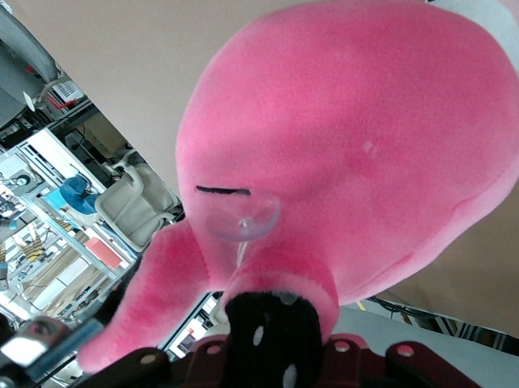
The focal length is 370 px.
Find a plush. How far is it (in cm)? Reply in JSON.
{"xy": [349, 134], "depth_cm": 12.5}
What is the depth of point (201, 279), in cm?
15.9
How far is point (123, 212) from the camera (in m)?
2.120
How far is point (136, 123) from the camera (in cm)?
112.1
